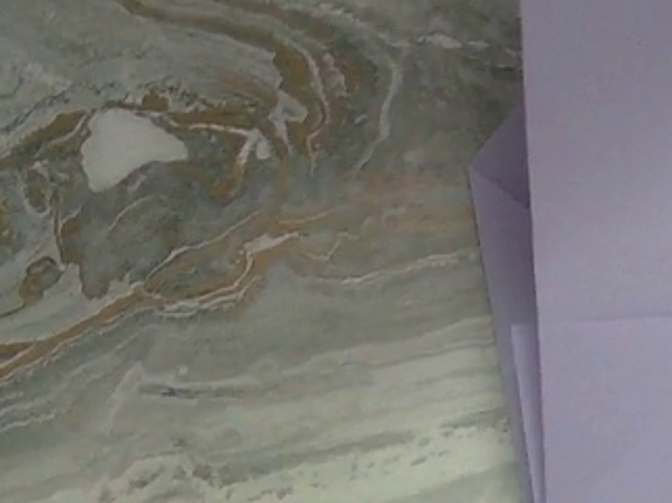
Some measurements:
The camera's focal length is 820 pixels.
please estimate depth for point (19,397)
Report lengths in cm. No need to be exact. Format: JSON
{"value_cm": 17}
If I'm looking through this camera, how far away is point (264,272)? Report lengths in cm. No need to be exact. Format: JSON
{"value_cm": 18}
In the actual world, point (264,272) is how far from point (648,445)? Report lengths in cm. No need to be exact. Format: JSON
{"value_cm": 9}
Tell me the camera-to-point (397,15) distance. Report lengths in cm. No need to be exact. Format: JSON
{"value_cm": 20}
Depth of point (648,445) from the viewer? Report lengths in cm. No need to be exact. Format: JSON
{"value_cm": 15}
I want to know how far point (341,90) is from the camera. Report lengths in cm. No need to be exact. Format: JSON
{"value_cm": 20}
